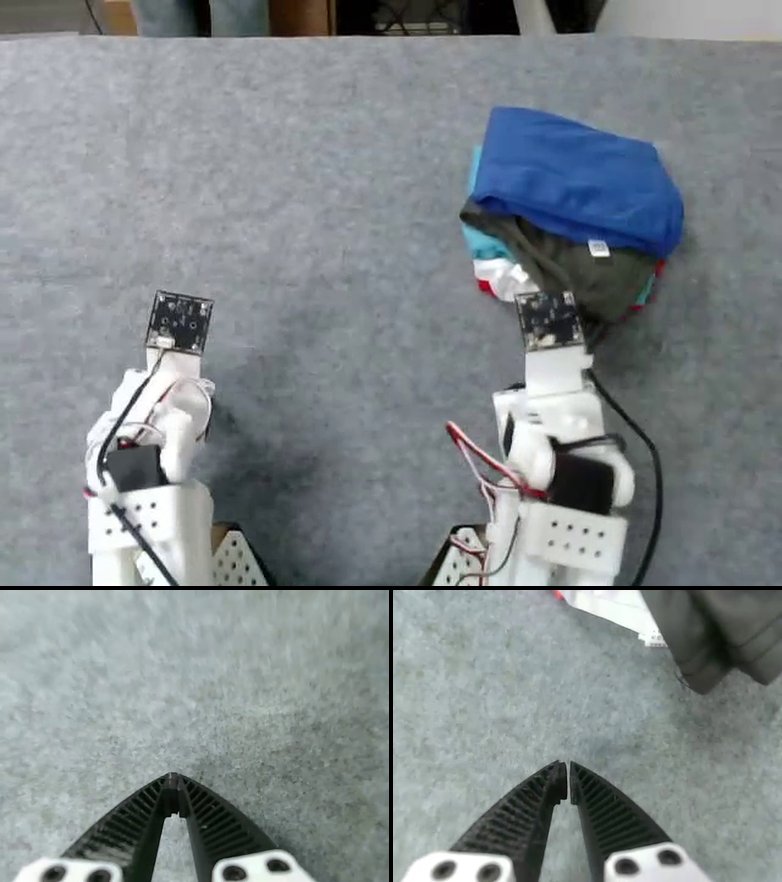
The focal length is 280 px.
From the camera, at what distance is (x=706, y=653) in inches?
4.06

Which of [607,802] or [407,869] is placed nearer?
[607,802]

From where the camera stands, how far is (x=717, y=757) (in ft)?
0.553

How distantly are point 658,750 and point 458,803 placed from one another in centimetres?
11.5

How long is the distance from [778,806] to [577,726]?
0.135m

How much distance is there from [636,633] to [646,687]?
3.3 centimetres

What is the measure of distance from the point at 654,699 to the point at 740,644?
7.5 cm

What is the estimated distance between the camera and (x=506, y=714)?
154mm

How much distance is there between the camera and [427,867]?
7.1 centimetres

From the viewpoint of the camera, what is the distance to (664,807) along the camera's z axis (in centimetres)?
16.2

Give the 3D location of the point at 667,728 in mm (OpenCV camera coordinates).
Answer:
(50, -3, 166)

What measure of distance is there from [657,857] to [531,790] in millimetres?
53

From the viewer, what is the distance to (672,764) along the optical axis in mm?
164

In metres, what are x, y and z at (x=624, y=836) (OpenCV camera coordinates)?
(0.013, 0.033, 0.087)

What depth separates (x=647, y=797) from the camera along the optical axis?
16.1 centimetres

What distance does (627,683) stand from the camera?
164 millimetres

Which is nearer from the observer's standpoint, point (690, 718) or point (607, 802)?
point (607, 802)

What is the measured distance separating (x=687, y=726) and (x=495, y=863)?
13.3 centimetres

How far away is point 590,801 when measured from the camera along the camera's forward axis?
0.105m

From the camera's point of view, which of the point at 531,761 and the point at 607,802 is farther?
the point at 531,761

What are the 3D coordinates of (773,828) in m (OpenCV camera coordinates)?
(0.116, 0.059, 0.170)
